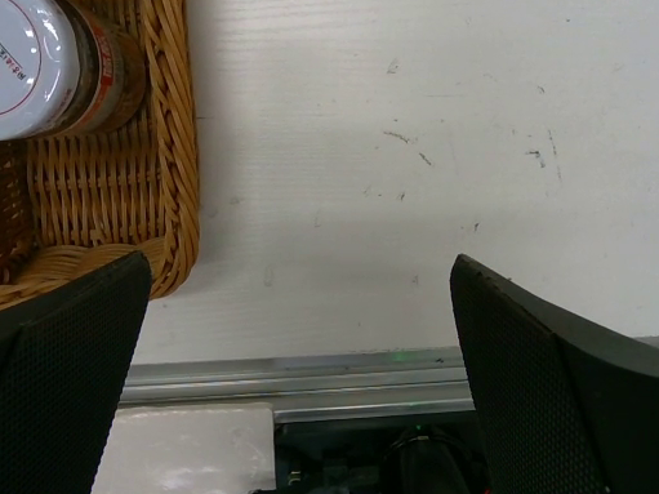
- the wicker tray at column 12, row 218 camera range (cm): 27
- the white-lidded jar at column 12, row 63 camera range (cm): 17
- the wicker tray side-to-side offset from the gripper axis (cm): 16 left
